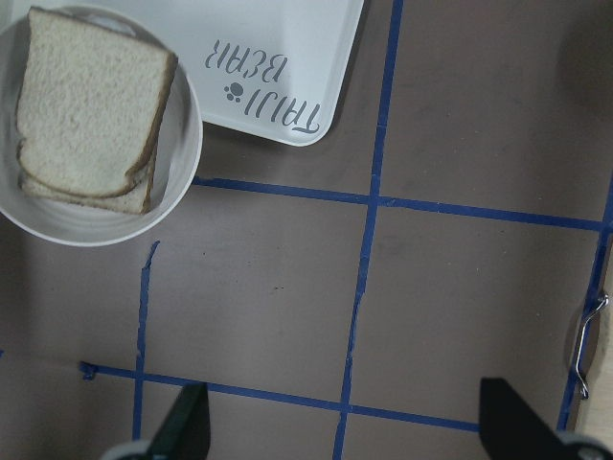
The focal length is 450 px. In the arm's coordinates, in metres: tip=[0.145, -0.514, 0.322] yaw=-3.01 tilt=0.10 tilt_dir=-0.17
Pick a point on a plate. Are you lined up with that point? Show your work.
Plate: pixel (181, 163)
Going straight down, the gripper lands at: (350, 258)
Offset right in the image ~ -0.139 m
Offset up in the image ~ 0.098 m
Image right, in the arm's axes = (cos(yaw), sin(yaw)) = (cos(-3.01), sin(-3.01)) = (-0.991, -0.131)
Image up, in the arm's axes = (-sin(yaw), cos(yaw)) = (0.131, -0.991)
Move = offset right * image right + offset up * image up = -0.139 * (-0.991, -0.131) + 0.098 * (0.131, -0.991) = (0.151, -0.079) m
New position = tip + move = (0.145, -0.514) + (0.151, -0.079) = (0.296, -0.593) m
Length of the move = sqrt(0.151**2 + (-0.079)**2) = 0.170 m
Lined up (within 0.02 m)? 0.170 >= 0.02, so no
